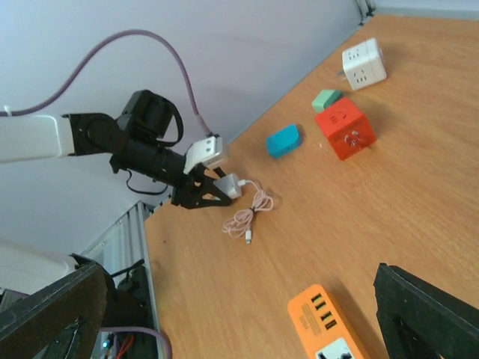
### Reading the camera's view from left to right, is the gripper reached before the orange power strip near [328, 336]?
yes

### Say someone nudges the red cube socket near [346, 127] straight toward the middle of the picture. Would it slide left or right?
left

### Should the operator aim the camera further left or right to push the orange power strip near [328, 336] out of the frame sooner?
left

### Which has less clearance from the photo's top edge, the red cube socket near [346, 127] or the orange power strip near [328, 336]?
the red cube socket

